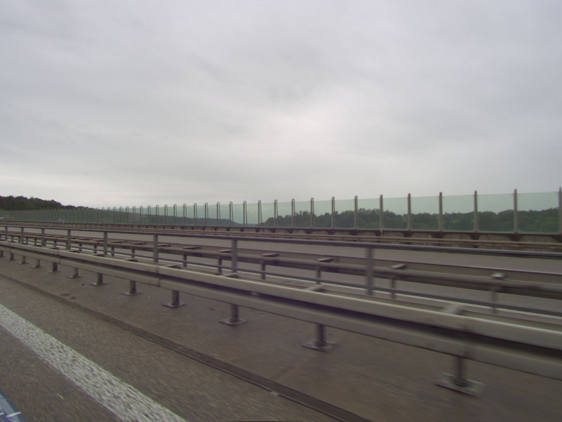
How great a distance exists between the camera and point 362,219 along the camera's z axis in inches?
1053

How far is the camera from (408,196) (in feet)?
80.7

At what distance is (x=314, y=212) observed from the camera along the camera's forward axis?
1162 inches

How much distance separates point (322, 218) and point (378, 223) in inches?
186

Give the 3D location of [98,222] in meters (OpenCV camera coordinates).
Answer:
(-29.98, 1.80, 56.22)

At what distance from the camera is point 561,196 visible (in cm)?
1958

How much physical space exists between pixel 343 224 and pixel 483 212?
31.1 feet

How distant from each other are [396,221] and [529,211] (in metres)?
7.47

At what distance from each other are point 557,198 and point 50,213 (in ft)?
262

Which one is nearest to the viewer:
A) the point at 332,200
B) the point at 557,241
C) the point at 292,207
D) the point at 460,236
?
the point at 557,241

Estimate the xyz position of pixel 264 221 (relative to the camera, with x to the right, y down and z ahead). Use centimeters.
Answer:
(-156, 93, 3270)

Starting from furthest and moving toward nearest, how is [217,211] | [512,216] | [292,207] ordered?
[217,211] → [292,207] → [512,216]

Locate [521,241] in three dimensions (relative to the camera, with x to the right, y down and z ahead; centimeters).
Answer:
(1355, 166, 2053)

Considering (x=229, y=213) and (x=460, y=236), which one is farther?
(x=229, y=213)

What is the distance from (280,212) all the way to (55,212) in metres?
58.4

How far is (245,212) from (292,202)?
234 inches

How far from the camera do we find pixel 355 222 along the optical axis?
27.0 metres

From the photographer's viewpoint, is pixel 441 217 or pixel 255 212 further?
pixel 255 212

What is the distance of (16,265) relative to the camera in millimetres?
10093

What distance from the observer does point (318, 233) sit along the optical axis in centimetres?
2893

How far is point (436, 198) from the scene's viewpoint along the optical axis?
23.6 metres

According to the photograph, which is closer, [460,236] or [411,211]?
[460,236]

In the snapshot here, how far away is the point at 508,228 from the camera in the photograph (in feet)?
69.2
